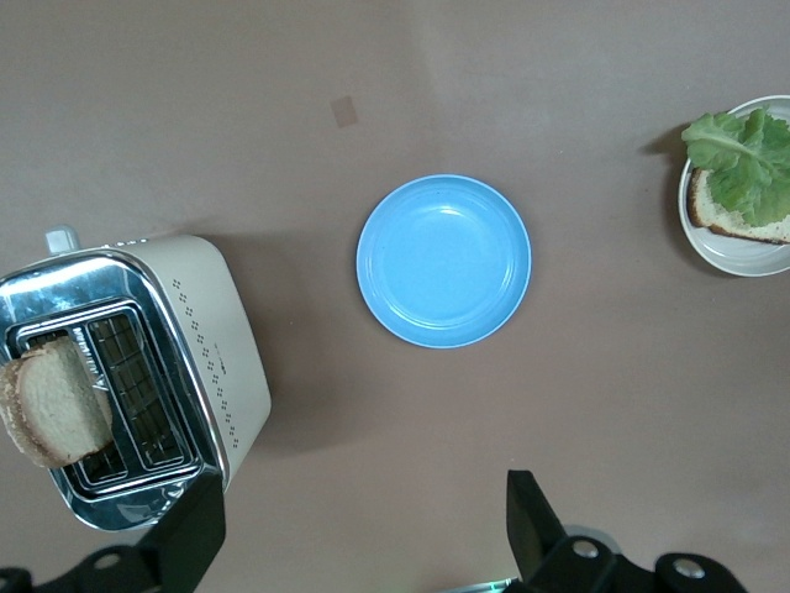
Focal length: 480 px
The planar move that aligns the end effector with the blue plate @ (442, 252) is 6.0 centimeters to the right and 8.4 centimeters up.
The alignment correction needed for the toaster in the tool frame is 19.2 centimeters to the left and 3.7 centimeters up.
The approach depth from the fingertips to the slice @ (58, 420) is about 21.0 centimeters.
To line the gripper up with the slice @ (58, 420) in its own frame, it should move 26.2 centimeters to the left and 5.2 centimeters down.
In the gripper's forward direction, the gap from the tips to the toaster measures 22.6 centimeters.
